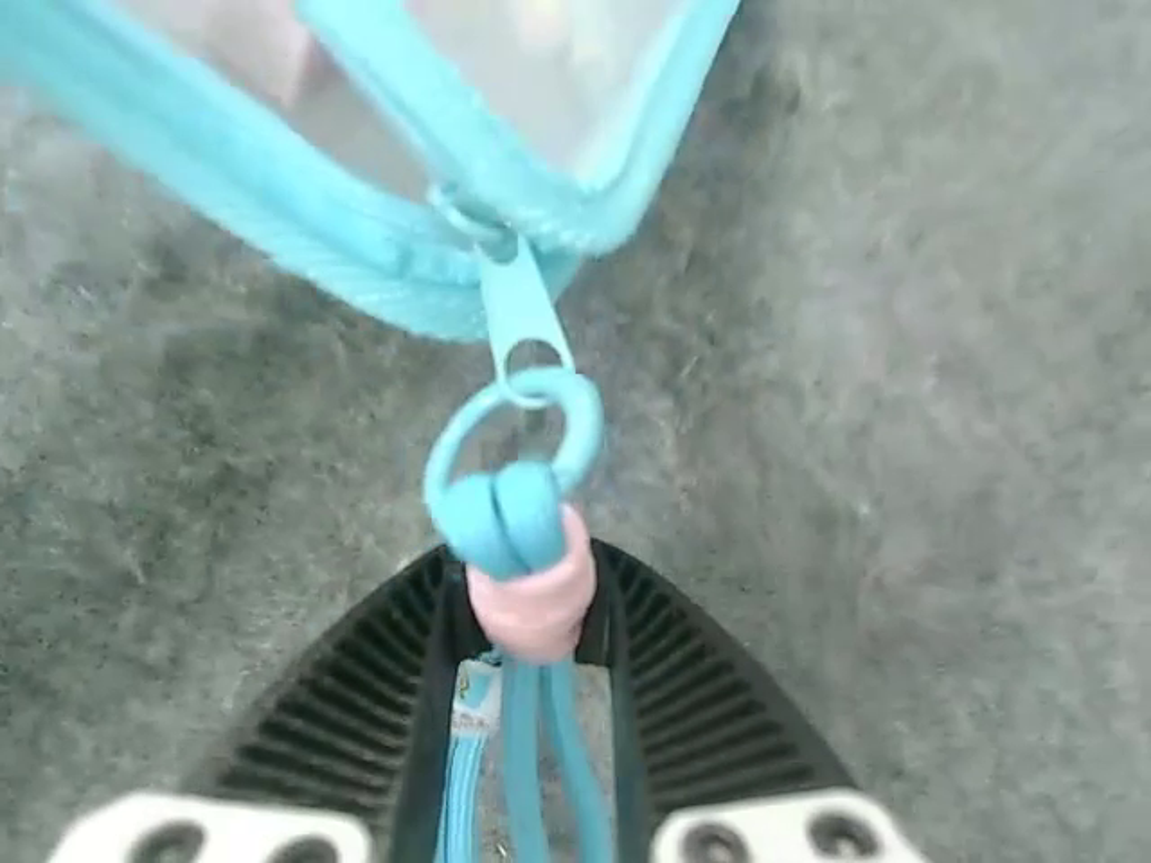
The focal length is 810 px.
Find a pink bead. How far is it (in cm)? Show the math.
Location: (529, 615)
Opposite edges: (486, 631), (592, 564)
Apparent span = √((592 − 486)² + (631 − 564)²) = 125 px
Actual span ≈ 1.8 cm
Distance = focal length × actual span / apparent span = 810 × 1.8 / 125 = 11.7 cm
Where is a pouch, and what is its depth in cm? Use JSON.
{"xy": [356, 135], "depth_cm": 22.0}
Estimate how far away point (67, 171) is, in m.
0.209
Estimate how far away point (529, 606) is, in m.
0.112
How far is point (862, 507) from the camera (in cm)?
22.5
